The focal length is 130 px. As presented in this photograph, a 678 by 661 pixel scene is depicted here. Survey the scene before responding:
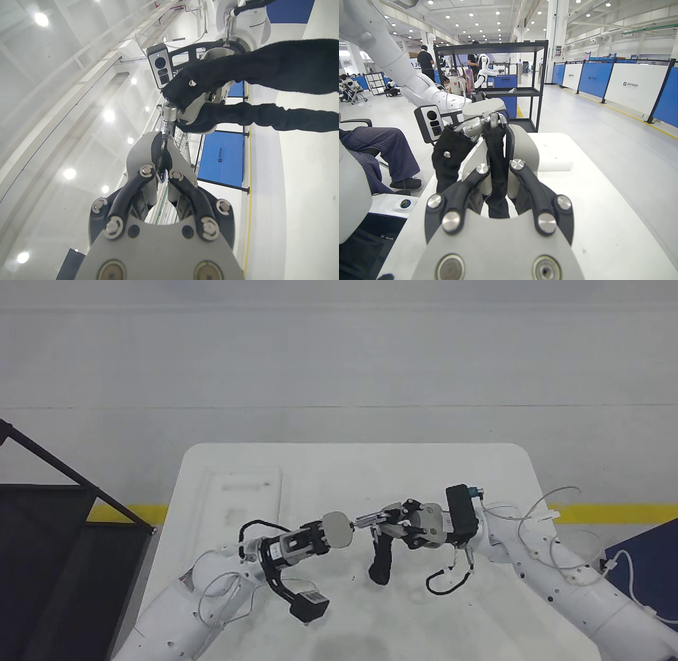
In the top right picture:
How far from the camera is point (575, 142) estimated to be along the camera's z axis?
1.701 metres

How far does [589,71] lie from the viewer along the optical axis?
11.532ft

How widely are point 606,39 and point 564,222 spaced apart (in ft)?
21.316

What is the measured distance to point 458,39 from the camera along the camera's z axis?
18.753ft

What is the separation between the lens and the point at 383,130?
2.654 feet

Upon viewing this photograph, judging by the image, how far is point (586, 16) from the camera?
14.149 feet

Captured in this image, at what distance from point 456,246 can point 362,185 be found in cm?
47.5

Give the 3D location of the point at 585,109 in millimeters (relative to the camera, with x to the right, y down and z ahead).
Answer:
(1937, -643, 2881)

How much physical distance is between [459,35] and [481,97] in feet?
24.161

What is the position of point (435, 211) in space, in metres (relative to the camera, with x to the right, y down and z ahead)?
(-0.036, 0.039, 0.066)

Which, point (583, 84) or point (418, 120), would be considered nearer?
point (418, 120)

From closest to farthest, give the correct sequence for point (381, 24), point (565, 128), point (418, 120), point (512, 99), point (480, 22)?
point (418, 120) < point (381, 24) < point (565, 128) < point (512, 99) < point (480, 22)

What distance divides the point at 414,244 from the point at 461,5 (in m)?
6.817

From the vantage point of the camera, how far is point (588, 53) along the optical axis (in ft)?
13.973

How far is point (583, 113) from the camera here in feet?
8.687

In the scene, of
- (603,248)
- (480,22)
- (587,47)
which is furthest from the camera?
(480,22)

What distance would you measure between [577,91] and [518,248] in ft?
16.632

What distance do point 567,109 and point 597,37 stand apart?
12.945ft

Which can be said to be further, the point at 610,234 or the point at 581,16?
the point at 581,16

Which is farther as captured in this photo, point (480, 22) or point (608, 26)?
point (480, 22)

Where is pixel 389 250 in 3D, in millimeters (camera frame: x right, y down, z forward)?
(-479, 478, 490)

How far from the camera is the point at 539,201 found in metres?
0.069

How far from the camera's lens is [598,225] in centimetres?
28.5
